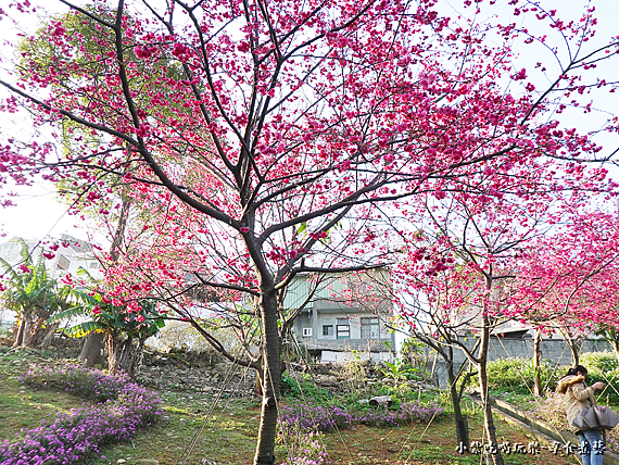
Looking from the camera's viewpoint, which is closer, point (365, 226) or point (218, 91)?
point (218, 91)

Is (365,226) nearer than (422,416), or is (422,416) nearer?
(365,226)

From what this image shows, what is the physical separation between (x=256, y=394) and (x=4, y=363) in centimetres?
568

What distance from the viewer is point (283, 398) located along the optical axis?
9.33 m

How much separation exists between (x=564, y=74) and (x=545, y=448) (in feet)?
20.5

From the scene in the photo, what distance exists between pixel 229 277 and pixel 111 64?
3.41 m

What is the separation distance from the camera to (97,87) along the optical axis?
4018 millimetres

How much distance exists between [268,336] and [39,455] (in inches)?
111

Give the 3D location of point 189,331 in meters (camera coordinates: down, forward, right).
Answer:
(3.08, 12.15, -3.72)

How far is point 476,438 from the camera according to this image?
23.4ft

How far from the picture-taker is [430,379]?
12.5 meters

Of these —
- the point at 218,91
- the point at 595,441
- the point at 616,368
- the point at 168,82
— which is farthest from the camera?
the point at 616,368

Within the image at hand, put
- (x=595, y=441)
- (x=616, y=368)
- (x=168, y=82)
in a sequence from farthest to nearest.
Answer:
1. (x=616, y=368)
2. (x=595, y=441)
3. (x=168, y=82)

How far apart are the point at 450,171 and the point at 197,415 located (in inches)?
259

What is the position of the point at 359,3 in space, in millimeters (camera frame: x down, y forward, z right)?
(-2190, 3735, 483)

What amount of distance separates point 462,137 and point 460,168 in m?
0.75

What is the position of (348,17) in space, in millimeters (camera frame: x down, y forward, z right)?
(-2190, 3980, 393)

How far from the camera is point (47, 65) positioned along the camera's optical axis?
3527 mm

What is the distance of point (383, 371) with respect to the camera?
41.2ft

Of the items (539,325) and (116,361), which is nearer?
(539,325)

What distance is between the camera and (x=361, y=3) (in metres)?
3.74

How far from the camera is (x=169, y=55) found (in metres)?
3.73

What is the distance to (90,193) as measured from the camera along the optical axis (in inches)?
137
